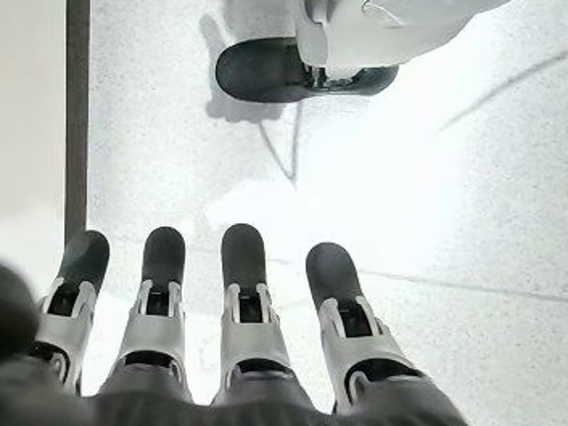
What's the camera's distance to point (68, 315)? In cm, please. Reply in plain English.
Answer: Maybe 9.7 cm.
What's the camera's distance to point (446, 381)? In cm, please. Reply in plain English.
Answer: Maybe 53.6 cm.
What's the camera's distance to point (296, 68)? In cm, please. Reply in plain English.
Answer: Maybe 49.5 cm.
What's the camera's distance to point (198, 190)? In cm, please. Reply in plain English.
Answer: Maybe 53.9 cm.
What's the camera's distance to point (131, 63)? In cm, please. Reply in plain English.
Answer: Maybe 52.2 cm.
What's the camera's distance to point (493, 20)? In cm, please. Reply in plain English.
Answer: Maybe 50.1 cm.
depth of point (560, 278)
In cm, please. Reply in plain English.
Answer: 52.6 cm.
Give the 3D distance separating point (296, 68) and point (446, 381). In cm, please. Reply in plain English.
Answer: Best guess: 35.4 cm.
